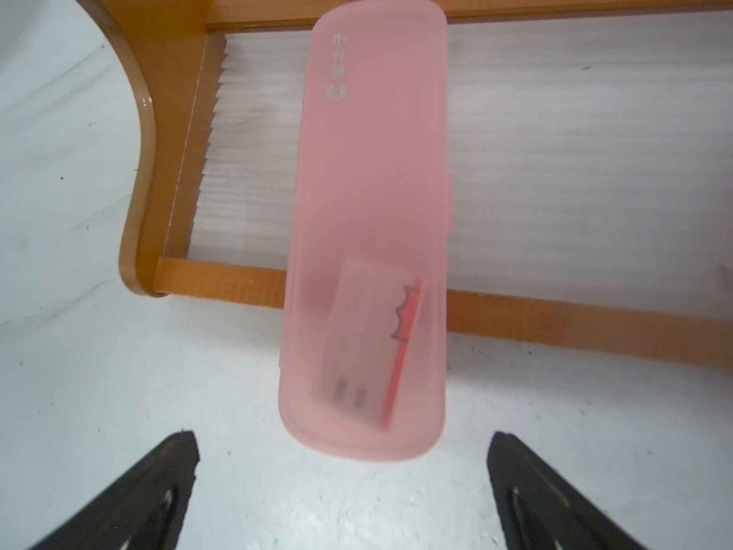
Seen from the camera, pixel (4,474) lies at a depth of 18.8 centimeters.
Comparing how far pixel (667,32) and pixel (605,439) are from the camera, the farther is pixel (667,32).
Pixel (648,402) lies at a distance from pixel (188,358) of about 25.7 centimeters.
The estimated depth of pixel (188,358) from the camera is 19.0 centimeters.
